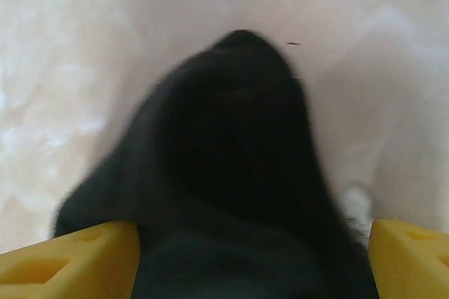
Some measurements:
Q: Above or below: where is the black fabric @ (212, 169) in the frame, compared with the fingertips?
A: In the frame, the black fabric @ (212, 169) is above the fingertips.
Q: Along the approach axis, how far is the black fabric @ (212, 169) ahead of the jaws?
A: Approx. 1.9 centimetres.
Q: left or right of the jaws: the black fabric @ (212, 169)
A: Looks like left.
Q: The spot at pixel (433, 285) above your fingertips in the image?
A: No.
